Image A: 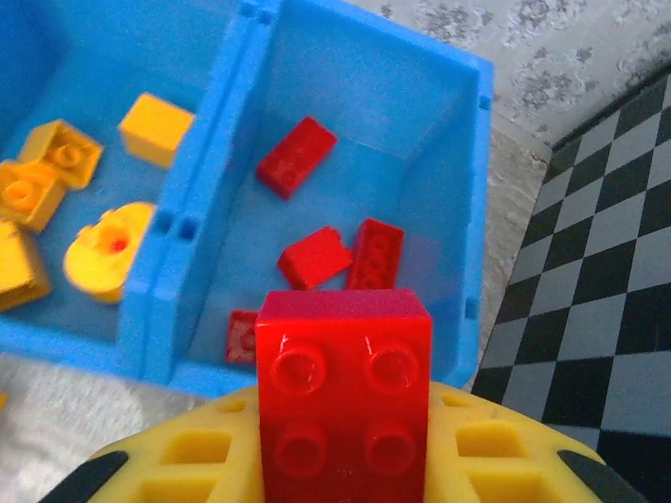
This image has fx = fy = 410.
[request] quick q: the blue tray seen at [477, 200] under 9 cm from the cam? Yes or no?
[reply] No
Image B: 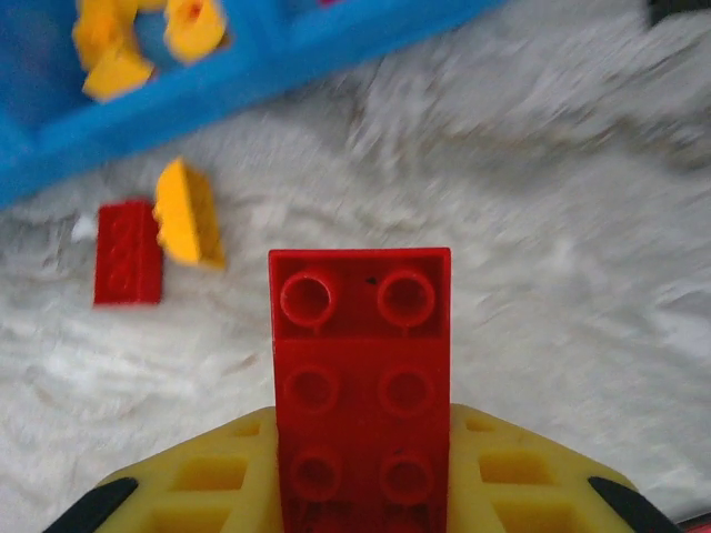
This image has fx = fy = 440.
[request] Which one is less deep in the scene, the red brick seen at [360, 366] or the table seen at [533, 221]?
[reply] red brick
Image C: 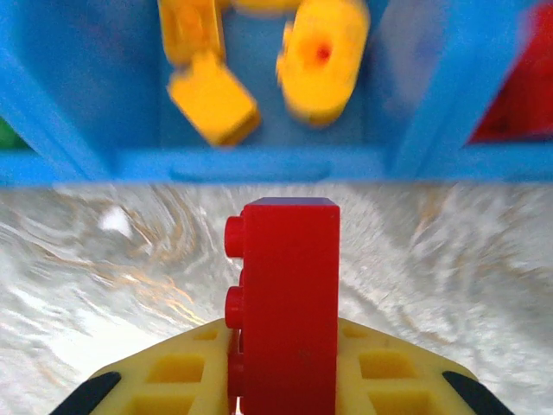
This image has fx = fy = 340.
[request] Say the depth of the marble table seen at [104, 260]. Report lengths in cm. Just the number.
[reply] 21.9
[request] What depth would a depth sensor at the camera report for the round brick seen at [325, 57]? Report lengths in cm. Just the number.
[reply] 17.4
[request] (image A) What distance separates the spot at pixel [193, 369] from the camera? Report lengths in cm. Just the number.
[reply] 21.3
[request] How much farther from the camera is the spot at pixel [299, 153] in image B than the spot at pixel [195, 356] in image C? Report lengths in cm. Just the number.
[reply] 20.0
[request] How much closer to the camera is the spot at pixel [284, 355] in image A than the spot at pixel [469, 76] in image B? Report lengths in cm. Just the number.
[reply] 19.7
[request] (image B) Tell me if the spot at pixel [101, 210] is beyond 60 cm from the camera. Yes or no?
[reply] No
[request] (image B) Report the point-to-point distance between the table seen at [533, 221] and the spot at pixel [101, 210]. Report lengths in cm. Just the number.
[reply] 25.7
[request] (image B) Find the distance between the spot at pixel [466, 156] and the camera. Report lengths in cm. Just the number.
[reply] 25.0
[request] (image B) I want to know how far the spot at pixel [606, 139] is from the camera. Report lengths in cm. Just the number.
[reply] 23.7
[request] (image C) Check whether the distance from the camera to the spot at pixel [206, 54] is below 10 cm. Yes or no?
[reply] No
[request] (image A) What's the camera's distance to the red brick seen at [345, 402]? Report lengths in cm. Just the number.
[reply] 6.4
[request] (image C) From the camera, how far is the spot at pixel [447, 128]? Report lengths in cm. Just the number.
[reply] 12.4
